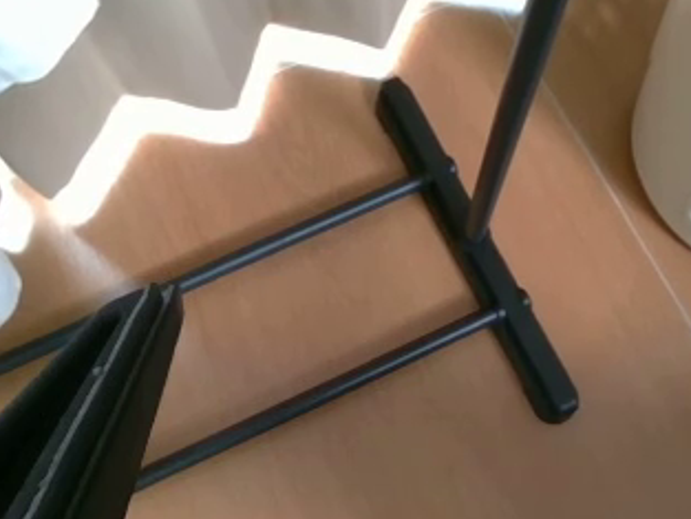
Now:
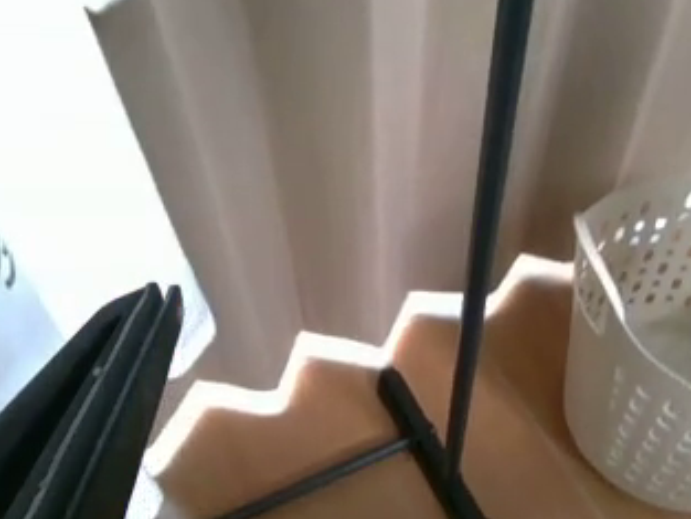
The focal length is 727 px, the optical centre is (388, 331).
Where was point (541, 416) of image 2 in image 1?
[600, 150]
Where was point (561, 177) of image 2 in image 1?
out of view
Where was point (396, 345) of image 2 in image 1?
[403, 46]
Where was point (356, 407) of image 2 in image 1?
[347, 134]
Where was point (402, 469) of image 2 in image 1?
[410, 219]
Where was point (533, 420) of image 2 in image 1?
[588, 156]
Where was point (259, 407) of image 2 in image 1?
[214, 134]
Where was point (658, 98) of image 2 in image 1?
out of view
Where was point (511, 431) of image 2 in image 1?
[557, 170]
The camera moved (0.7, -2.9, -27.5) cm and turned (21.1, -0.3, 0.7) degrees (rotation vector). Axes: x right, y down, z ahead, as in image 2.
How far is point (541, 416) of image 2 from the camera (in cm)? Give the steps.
In image 1: (600, 150)
Lens distortion: small
Without the rotation = (600, 150) rotated by (-21.1, 0.3, -0.7) degrees = (599, 419)
Parallax in x = 599 - 541 = 58 px
Pixels from centre = 599 - 388 = 211 px
Depth = (focal length * move right - pixels from centre * move ahead) / parallax = (727 * 0.7 - 211 * (-27.5)) / 58 = (508.9 - (-5802.5)) / 58 = 6311.4 / 58 = 108.8 cm
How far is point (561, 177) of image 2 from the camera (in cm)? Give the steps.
In image 1: out of view, so can't triangulate
Depth by eye: about 108.5 cm
